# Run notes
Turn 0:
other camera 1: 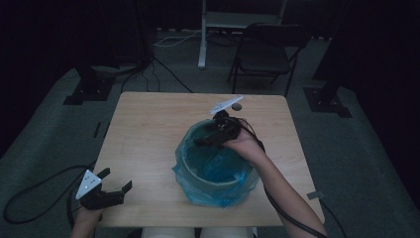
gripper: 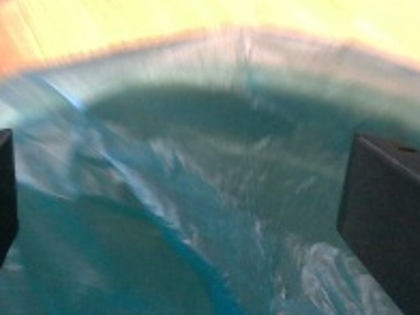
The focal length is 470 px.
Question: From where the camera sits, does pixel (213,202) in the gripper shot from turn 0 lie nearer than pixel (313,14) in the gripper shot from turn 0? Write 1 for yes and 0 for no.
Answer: 1

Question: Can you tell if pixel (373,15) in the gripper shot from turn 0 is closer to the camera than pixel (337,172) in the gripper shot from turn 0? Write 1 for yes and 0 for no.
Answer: 0

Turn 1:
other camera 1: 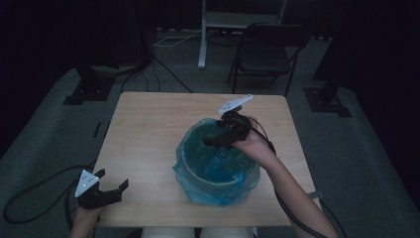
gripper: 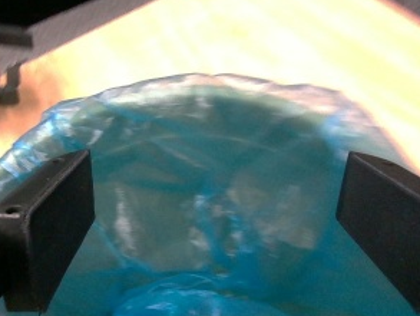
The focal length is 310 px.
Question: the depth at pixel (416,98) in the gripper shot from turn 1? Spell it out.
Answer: three hundred seventy-eight millimetres

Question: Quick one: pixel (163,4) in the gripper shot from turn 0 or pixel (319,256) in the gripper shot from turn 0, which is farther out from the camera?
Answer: pixel (163,4) in the gripper shot from turn 0

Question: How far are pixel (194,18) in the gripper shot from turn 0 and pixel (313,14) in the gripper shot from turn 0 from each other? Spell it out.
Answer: ninety-six millimetres

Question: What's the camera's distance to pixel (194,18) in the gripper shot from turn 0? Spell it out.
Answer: three hundred ninety-eight millimetres

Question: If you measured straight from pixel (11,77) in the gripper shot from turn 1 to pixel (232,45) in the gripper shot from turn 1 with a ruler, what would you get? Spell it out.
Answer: three hundred seventeen millimetres

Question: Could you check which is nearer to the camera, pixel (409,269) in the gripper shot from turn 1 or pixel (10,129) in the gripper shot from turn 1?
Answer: pixel (409,269) in the gripper shot from turn 1

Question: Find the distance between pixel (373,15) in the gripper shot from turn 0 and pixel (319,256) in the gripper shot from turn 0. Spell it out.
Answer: one hundred ninety-six millimetres

